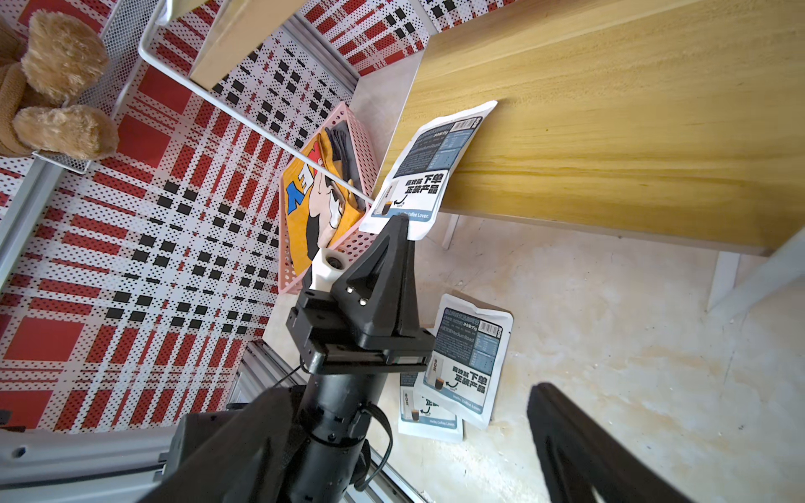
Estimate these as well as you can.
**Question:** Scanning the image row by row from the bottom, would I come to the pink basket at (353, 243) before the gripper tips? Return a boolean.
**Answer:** False.

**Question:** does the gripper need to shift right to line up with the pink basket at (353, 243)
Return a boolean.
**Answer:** False

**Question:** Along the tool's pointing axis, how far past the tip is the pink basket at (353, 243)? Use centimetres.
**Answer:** 38.3 centimetres or so.

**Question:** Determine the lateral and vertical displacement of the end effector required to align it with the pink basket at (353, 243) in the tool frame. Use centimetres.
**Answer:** You'd move 9.4 centimetres left and 12.8 centimetres down.

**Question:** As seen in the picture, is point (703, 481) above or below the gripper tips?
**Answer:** In the picture, point (703, 481) is below the gripper tips.

